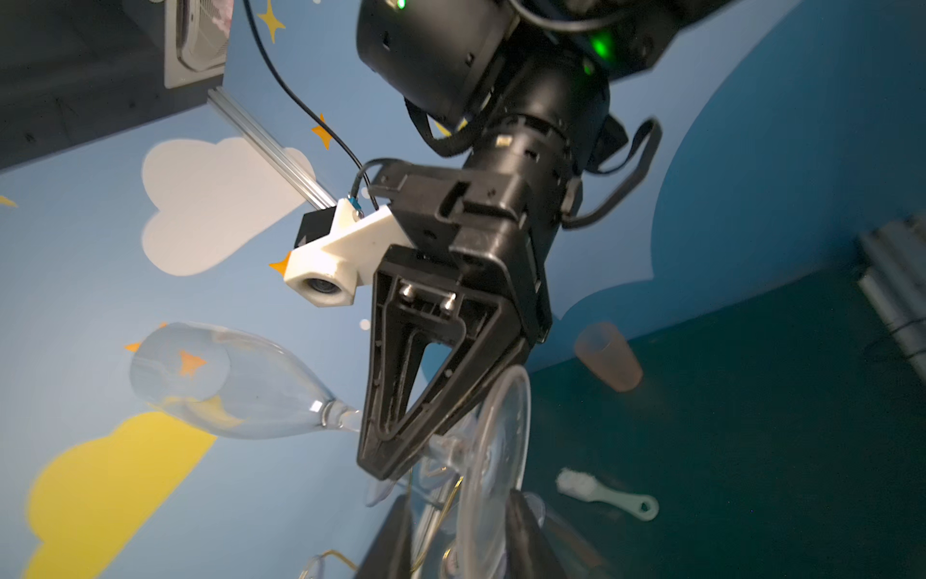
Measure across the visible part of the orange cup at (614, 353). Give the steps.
Physical span ≈ 8.0 cm
Opposite edges: (594, 374), (627, 341)
Span in the image = √((627 − 594)² + (374 − 341)²) = 47 px
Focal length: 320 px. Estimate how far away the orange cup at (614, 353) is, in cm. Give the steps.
Distance from the camera = focal length × physical span ÷ span in the image = 320 × 8.0 ÷ 47 = 54.5 cm
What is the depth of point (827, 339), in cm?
43.3
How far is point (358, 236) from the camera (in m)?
0.159
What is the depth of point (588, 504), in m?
0.523
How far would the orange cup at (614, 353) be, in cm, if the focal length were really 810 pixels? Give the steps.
Distance from the camera = focal length × physical span ÷ span in the image = 810 × 8.0 ÷ 47 = 137.9 cm
